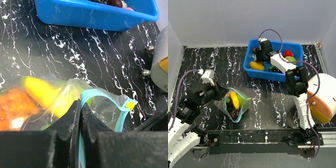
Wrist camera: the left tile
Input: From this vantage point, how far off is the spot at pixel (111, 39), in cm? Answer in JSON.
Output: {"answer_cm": 53.2}
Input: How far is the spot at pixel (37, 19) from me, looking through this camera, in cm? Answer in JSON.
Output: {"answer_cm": 40.8}
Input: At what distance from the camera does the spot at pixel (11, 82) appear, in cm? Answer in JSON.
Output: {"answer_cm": 33.1}
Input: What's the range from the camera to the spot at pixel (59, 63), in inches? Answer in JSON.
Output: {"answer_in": 16.0}
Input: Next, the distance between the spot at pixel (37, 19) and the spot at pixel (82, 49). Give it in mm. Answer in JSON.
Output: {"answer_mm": 149}
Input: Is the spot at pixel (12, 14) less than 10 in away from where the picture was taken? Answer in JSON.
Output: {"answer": false}
